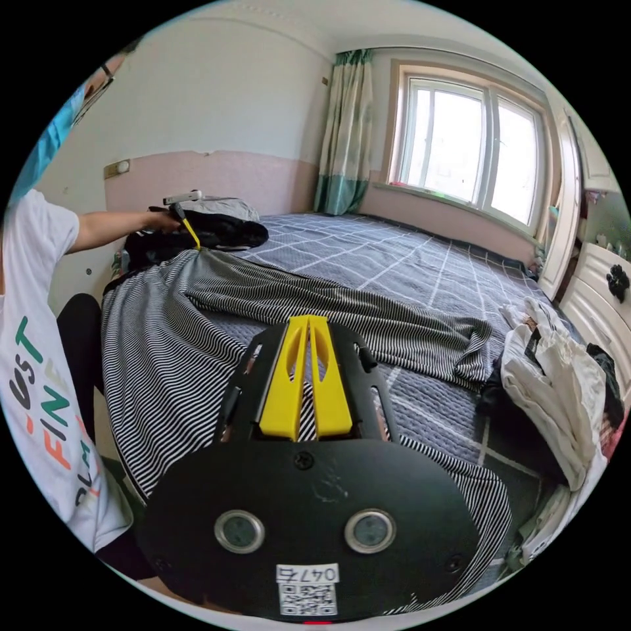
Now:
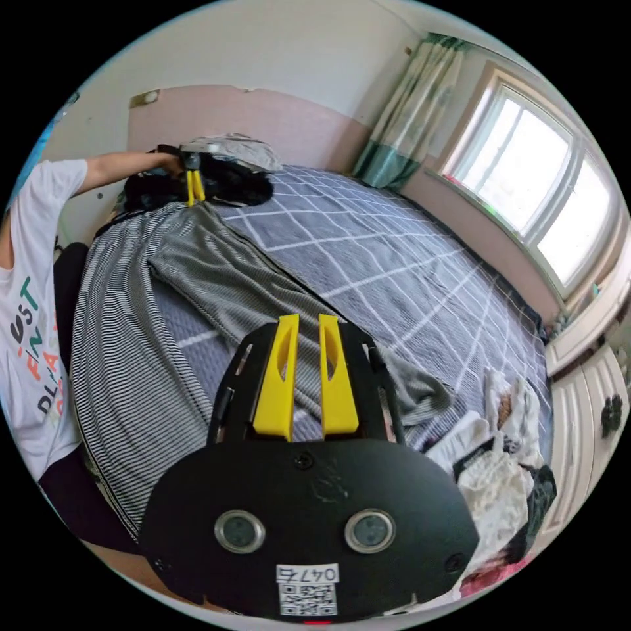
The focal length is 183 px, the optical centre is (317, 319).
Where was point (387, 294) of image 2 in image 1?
[398, 280]
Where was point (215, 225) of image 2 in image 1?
[236, 260]
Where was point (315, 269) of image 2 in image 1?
[336, 276]
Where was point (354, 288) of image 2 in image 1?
[373, 282]
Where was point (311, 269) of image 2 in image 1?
[335, 277]
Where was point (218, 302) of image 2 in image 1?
[280, 308]
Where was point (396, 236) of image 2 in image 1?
[378, 243]
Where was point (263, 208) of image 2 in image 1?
[266, 247]
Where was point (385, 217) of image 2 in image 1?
[360, 232]
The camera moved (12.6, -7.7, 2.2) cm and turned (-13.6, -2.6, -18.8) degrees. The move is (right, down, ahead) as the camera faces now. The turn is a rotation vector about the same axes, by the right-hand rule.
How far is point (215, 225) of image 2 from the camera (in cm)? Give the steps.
Match in image 1: (236, 260)
Lens distortion: too large to triangulate
Estimated depth ≈ 35.8 cm
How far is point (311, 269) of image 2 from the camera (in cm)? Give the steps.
Match in image 1: (335, 277)
Lens distortion: small
Corrected for the turn = (335, 277) rotated by (13.6, 2.6, 18.8) degrees = (366, 239)
Parallax in x = 366 − 311 = 55 px
Pixels from centre = 366 − 317 = 49 px
Depth = (focal length × move right − pixels from centre × move ahead) ÷ parallax = (183 × 12.6 − 49 × 2.2) ÷ 55 = (2305.8 − 107.8) ÷ 55 = 2198 ÷ 55 = 40.0 cm
